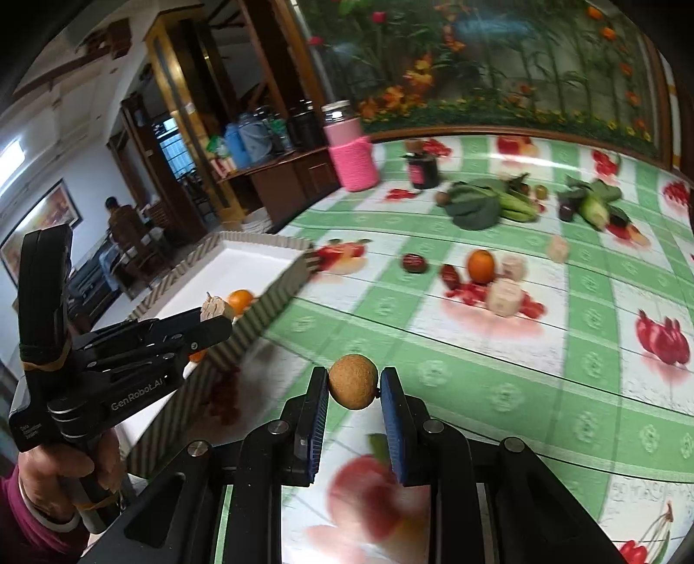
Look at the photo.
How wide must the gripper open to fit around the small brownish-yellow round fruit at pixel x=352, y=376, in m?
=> Probably around 0.021 metres.
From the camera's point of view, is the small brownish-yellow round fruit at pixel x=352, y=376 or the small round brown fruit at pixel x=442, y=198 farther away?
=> Probably the small round brown fruit.
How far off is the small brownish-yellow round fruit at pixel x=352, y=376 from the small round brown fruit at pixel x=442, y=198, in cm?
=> Roughly 33.0 centimetres in a straight line.
